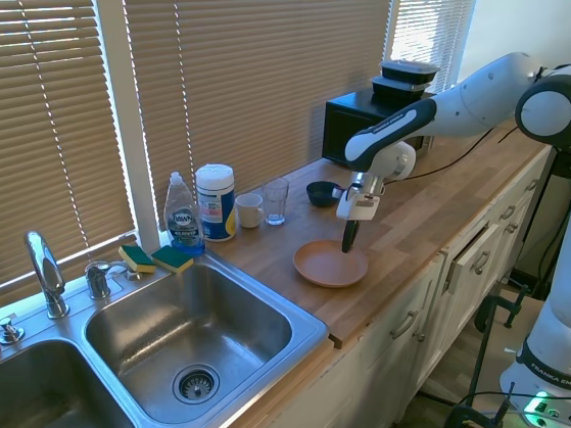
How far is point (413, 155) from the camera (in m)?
0.989
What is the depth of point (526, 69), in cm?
69.4
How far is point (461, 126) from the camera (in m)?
0.801
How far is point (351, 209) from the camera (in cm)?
105.4
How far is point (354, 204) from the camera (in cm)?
106.1
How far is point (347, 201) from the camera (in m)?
1.045
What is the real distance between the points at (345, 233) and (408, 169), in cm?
24.6
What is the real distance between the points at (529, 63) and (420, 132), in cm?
21.3
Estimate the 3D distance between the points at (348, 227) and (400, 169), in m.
0.220
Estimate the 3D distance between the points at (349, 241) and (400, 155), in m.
0.277
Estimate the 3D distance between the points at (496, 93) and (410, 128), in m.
0.165
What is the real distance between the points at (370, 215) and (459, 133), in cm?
39.4
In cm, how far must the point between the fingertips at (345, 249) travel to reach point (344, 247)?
1.1
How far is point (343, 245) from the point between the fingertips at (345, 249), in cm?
1.5
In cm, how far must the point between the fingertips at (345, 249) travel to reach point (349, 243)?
2.8
